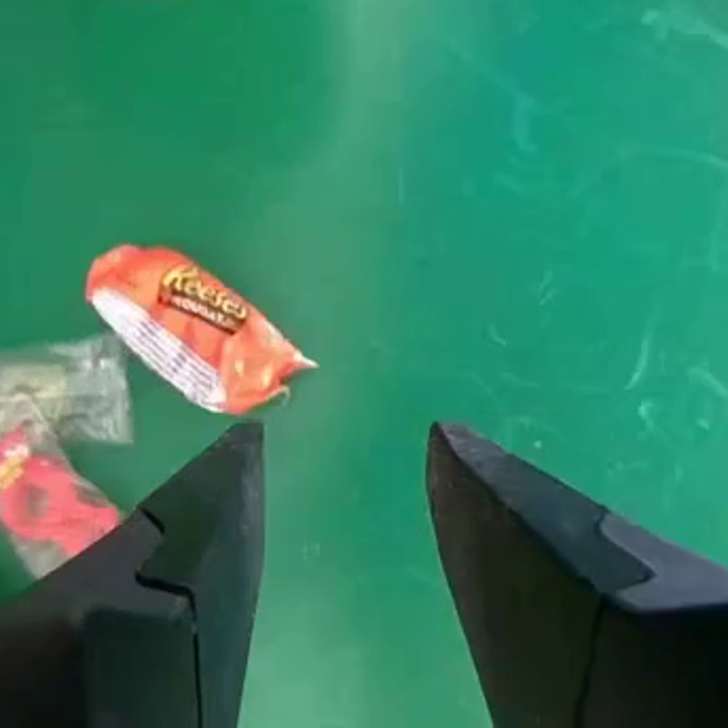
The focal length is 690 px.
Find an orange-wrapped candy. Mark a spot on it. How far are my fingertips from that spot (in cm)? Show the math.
Where the fingertips would meet: at (366, 461), depth ≈ 10.9 cm
Orange-wrapped candy: at (187, 324), depth ≈ 22.5 cm
Ahead = object depth - fingertip depth = 22.5 - 10.9 = 11.6 cm
Right of the fingertips ≈ -4.7 cm
Down from the fingertips ≈ -2.5 cm
Total distance = sqrt(ahead^2 + right^2 + down^2) = sqrt(11.6^2 + (-4.7)^2 + (-2.5)^2) = 12.8 cm
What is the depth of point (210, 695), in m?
0.07
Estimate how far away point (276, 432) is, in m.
0.23
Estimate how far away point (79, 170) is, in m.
0.26
